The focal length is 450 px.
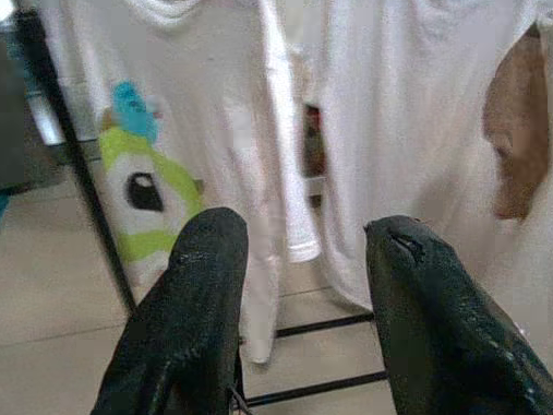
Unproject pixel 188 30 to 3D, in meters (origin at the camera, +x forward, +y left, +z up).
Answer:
(0.442, 0.089, 0.178)

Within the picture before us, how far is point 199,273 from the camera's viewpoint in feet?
0.233

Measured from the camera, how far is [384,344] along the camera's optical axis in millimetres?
87

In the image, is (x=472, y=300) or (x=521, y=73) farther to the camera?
(x=521, y=73)

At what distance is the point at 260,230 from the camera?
0.563m

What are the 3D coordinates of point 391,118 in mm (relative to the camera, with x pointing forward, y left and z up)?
(662, -170, 132)

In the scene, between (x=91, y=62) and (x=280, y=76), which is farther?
(x=91, y=62)

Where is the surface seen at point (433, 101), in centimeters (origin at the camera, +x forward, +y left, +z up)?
(61.0, -21.5, 14.6)

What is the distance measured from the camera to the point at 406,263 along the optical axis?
3.04 inches

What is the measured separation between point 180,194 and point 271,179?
0.712 ft

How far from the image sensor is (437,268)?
0.072m

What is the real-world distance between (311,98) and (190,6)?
0.312 metres

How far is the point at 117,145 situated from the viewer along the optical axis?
631 millimetres

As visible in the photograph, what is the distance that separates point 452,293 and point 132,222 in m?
0.708

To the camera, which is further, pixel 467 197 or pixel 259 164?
pixel 467 197

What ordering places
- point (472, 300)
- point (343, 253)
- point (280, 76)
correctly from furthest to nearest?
point (343, 253) > point (280, 76) > point (472, 300)

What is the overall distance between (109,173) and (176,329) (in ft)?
2.125

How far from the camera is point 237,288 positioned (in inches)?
2.96

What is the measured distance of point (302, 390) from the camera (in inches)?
36.00

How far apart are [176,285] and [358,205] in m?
0.748

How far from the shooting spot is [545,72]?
0.470 m

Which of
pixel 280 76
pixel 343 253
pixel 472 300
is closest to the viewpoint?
pixel 472 300

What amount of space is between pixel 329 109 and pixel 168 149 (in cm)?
26.2
